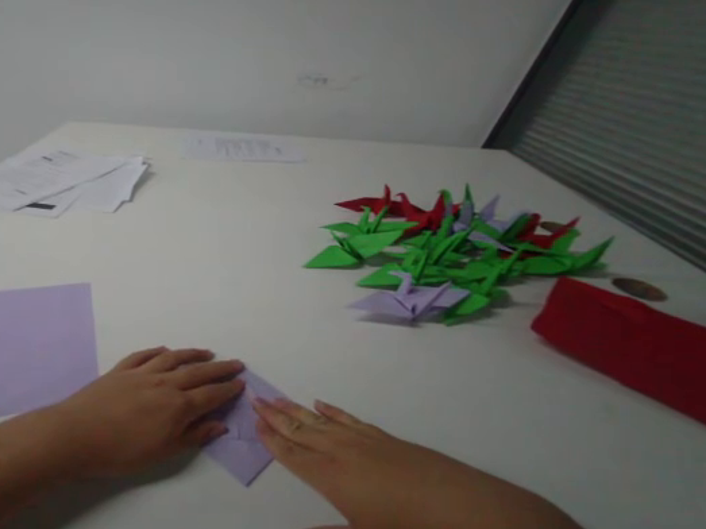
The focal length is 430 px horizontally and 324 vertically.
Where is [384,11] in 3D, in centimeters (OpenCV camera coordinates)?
(8.5, -83.5, 107.9)

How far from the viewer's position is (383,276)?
584 millimetres

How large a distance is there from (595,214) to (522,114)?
17.34 inches

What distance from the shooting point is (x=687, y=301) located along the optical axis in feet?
2.42

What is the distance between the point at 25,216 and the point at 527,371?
670 mm

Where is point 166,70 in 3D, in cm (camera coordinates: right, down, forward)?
(-45.7, -66.4, 95.9)

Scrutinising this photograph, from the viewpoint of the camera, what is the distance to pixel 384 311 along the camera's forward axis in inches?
21.49

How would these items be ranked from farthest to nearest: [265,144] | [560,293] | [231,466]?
[265,144] → [560,293] → [231,466]

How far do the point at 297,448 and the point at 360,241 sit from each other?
357mm

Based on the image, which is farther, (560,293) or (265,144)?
(265,144)

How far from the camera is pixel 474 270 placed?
0.63 meters

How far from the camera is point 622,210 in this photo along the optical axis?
999 mm

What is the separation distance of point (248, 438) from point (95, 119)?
1045mm

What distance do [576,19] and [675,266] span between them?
745 mm

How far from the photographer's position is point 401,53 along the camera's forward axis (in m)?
1.13

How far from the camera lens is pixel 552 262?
2.357 ft

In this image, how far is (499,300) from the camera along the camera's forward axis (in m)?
0.64

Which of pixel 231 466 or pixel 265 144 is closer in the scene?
pixel 231 466

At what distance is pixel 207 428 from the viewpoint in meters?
0.34

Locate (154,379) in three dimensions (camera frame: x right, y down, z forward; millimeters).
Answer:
(-159, 127, 336)

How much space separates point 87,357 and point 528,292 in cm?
53.6

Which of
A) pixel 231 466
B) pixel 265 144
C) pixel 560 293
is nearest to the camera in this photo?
pixel 231 466
